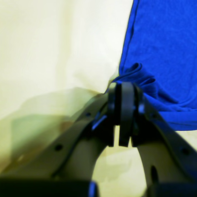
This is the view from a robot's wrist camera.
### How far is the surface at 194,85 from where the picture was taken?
26.8 centimetres

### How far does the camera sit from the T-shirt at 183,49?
23.1 centimetres

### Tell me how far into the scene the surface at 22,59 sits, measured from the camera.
11.6 centimetres

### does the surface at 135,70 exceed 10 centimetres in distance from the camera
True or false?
true

